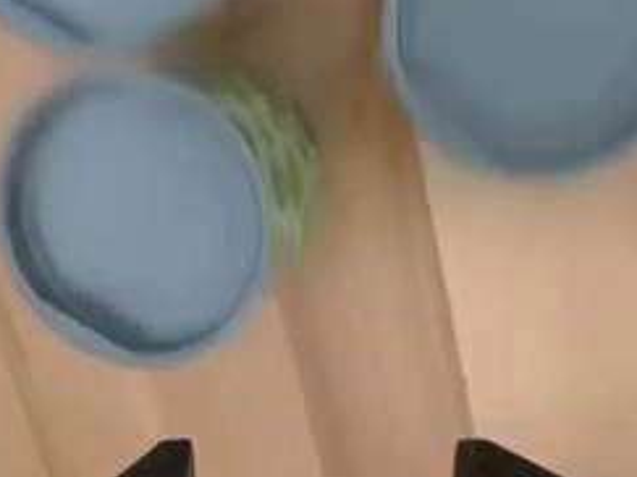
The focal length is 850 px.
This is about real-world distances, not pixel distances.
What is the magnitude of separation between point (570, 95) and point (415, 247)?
0.191ft

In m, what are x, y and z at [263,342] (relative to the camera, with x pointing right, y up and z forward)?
(-0.016, -0.029, 0.236)

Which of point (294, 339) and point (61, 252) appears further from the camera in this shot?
point (294, 339)

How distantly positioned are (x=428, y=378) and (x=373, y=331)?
0.020 m

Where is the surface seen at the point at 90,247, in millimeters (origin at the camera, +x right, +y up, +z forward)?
(-49, -2, 181)

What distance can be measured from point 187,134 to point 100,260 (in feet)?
0.113

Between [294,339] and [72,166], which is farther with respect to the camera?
[294,339]

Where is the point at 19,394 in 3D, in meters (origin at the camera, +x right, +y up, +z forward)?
(-0.094, -0.049, 0.257)

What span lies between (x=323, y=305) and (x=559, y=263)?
61 millimetres

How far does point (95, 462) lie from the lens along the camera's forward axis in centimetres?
25.8

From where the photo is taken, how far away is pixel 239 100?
180mm

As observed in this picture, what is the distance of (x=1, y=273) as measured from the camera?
0.811ft

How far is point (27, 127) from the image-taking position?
17.6cm

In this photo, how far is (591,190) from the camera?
0.210 m

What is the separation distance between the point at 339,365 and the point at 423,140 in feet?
0.213

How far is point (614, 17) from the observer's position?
0.175 m

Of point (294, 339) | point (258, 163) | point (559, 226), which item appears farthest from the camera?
point (294, 339)

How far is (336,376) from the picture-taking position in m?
0.235

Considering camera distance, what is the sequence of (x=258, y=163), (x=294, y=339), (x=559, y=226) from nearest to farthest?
(x=258, y=163) < (x=559, y=226) < (x=294, y=339)

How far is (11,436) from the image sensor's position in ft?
0.858

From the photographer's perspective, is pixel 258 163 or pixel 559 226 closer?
pixel 258 163

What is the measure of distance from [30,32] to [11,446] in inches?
5.77

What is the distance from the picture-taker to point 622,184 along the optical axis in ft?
0.685
